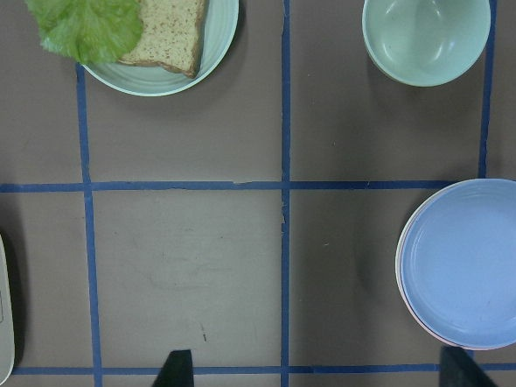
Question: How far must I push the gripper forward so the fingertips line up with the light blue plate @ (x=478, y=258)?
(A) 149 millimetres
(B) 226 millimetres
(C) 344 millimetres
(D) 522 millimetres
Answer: C

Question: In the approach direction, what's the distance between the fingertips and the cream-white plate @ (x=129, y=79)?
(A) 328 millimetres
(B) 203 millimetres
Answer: A

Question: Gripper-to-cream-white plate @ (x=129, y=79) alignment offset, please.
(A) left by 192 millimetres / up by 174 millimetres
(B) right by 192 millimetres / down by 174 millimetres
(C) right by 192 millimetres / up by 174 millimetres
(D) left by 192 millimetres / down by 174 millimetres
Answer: A

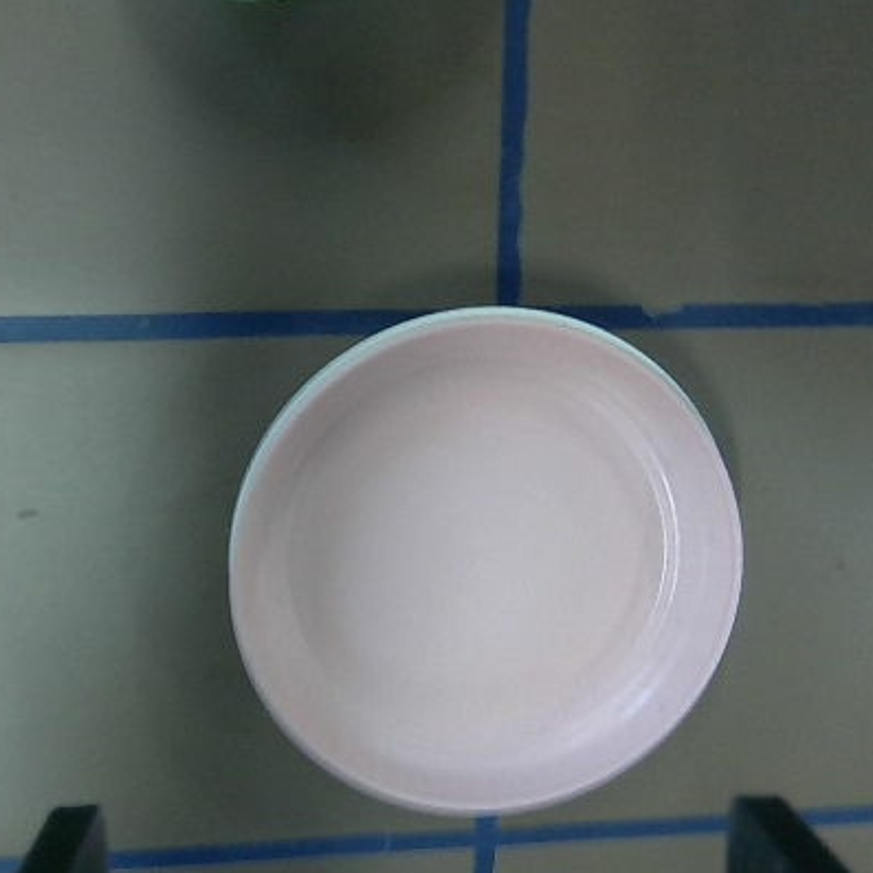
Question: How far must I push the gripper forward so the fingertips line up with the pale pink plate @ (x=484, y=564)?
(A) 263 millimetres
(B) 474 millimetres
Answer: A

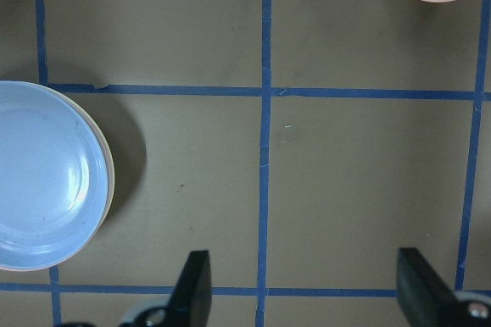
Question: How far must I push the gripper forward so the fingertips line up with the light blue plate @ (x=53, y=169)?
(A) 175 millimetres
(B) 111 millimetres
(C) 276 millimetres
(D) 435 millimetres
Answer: C

